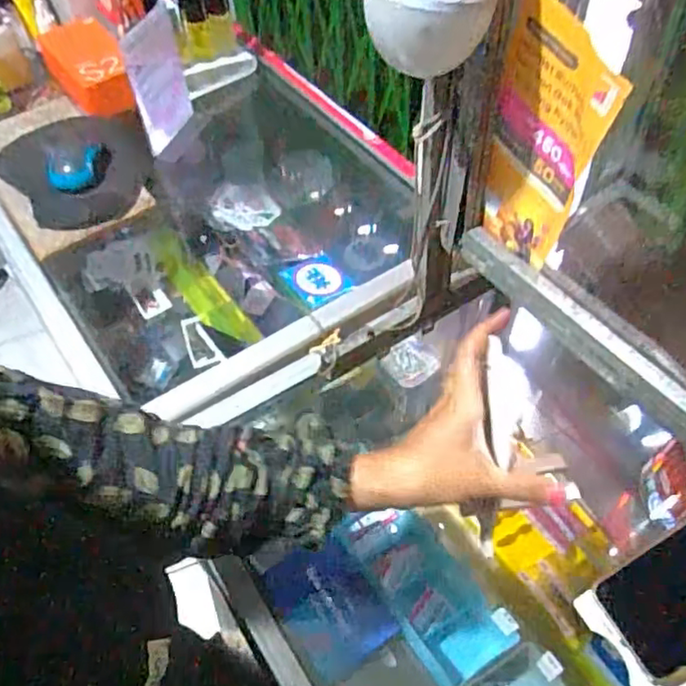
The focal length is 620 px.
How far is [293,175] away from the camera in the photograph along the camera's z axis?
1.282 meters

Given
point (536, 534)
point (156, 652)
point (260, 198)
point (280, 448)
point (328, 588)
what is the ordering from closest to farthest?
point (156, 652), point (280, 448), point (328, 588), point (536, 534), point (260, 198)

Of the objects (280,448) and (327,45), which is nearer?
(280,448)

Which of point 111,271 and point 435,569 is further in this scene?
point 111,271

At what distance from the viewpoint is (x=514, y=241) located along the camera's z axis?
0.522 meters

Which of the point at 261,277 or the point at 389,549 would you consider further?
the point at 261,277

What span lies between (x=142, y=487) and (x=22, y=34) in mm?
919

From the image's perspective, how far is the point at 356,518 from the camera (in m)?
0.688

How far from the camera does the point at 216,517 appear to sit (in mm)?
393

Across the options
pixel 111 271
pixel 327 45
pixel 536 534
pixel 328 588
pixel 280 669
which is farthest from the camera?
pixel 327 45

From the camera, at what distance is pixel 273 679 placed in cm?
46.3

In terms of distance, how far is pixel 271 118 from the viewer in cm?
115.3

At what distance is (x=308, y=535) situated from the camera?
1.340 ft

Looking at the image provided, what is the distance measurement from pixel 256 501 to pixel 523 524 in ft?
1.831

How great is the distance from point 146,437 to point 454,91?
0.326 m

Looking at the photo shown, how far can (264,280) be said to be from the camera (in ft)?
3.658

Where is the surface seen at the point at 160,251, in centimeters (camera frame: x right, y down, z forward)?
(-28.5, -14.0, 98.3)

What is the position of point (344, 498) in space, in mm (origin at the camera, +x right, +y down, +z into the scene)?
(1, 103, 402)

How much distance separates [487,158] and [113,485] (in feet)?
1.177

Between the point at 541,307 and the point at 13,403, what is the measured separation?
0.382 m

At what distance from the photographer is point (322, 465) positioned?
0.399 m

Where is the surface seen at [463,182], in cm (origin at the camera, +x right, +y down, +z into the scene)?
(9.7, -12.8, 51.7)

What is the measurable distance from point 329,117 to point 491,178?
49.7 centimetres
